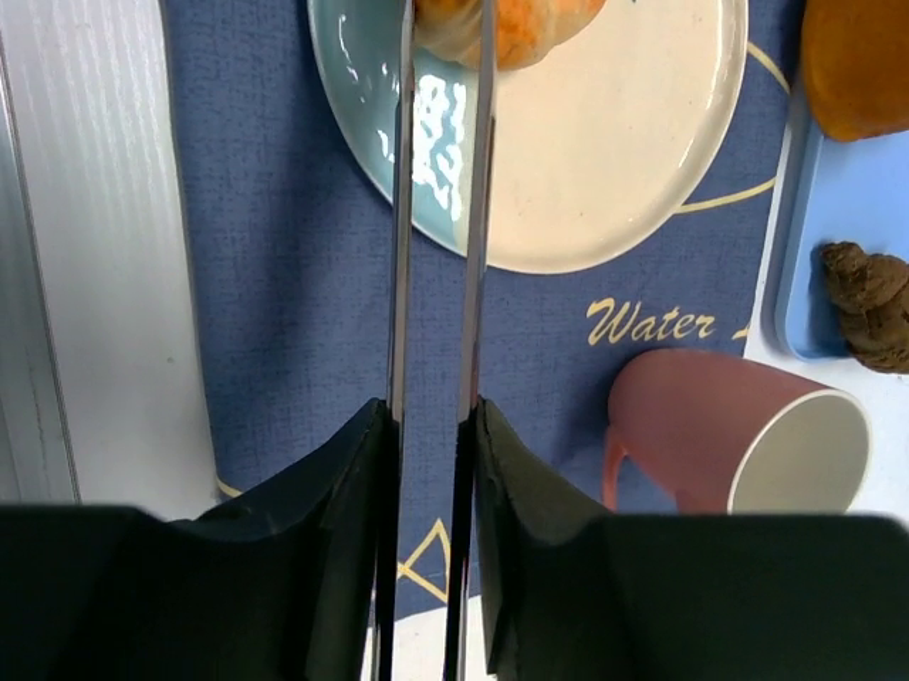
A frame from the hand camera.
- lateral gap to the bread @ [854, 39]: 18.8 cm right
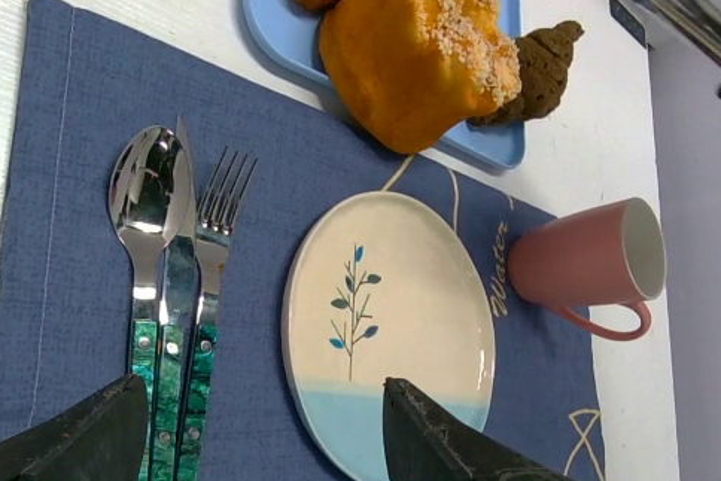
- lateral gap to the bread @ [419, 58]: 8.3 cm right
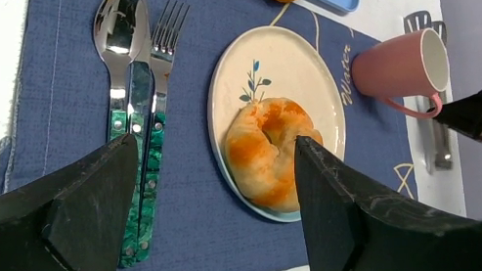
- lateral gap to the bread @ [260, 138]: 3.4 cm right
